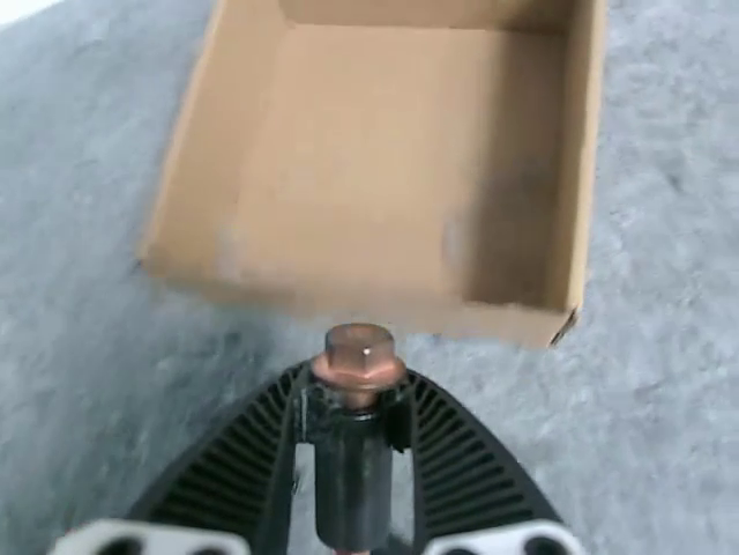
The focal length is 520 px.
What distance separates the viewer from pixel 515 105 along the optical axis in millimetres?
240

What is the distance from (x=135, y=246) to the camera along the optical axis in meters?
0.25

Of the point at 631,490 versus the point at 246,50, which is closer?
the point at 631,490

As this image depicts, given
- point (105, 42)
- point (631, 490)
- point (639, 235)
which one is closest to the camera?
point (631, 490)

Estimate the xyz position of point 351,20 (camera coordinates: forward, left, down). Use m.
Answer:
(0.261, 0.016, -0.129)

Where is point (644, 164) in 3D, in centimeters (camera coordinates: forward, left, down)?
(22.3, -11.2, -4.9)

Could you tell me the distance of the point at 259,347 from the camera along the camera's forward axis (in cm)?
22.2

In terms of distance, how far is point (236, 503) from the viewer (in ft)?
0.27

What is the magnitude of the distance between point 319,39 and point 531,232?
148 mm

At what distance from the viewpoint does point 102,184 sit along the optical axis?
0.26m

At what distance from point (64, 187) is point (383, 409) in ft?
0.78

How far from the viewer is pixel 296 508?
0.20 meters

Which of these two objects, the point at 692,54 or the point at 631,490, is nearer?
the point at 631,490

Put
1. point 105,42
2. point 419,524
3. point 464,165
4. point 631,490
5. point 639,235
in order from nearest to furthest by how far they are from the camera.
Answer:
point 419,524, point 631,490, point 639,235, point 464,165, point 105,42

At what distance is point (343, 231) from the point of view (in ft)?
0.76

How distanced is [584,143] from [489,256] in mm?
61

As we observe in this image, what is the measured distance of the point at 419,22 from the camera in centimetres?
25.4

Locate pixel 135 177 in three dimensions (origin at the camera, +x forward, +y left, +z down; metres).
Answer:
(0.261, 0.124, -0.050)

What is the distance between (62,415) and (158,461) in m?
0.05

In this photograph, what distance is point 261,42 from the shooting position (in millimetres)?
247

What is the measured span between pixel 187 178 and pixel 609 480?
0.19 meters

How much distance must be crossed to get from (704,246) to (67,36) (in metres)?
0.34

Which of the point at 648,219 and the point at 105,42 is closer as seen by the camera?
the point at 648,219
